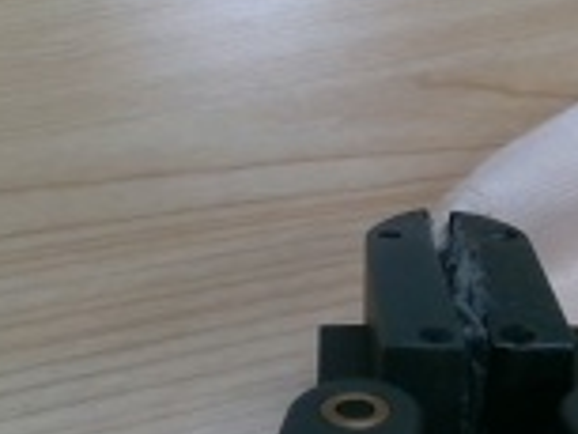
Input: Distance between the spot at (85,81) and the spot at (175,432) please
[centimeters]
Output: 6.5
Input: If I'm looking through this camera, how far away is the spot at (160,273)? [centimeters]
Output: 12.4
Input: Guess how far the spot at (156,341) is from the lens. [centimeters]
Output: 11.7
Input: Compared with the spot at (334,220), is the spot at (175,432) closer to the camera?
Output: Yes.
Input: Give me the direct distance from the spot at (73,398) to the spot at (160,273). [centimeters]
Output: 2.2
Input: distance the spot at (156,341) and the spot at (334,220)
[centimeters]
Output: 3.4
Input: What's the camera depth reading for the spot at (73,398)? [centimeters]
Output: 11.2
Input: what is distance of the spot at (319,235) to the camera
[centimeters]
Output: 12.9
